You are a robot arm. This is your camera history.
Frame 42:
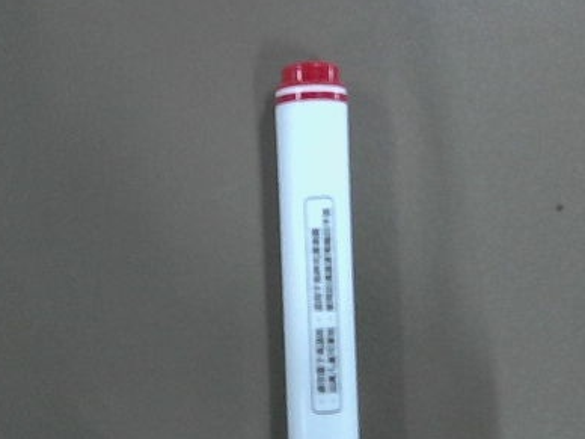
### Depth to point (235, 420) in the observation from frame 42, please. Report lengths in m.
Roughly 0.160 metres.

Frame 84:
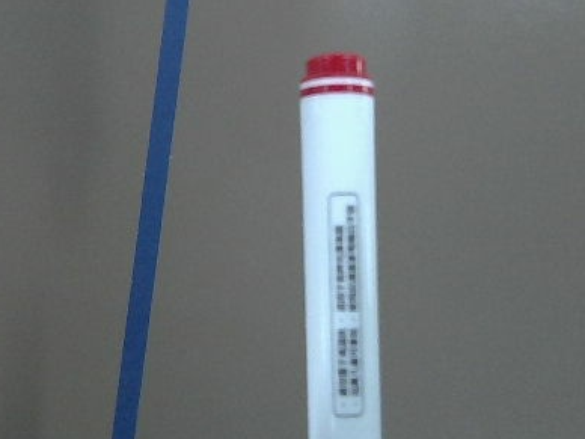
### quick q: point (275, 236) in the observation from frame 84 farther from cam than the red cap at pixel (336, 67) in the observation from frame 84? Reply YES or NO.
YES.

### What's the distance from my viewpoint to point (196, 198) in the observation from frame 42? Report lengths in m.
Approximately 0.160 metres.

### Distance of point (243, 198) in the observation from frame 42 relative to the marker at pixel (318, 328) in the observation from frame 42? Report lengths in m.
My estimate is 0.035 metres.

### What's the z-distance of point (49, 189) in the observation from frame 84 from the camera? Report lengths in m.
It's 0.309 metres away.

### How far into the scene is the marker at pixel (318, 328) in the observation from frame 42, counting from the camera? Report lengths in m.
Maybe 0.148 metres.

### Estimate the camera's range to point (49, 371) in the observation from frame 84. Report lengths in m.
That's 0.311 metres.

